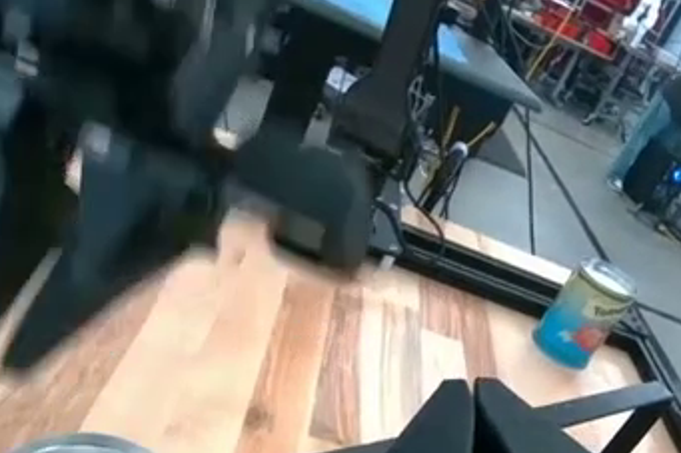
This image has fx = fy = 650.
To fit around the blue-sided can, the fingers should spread 62 millimeters.
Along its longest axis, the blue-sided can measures 110 millimeters.
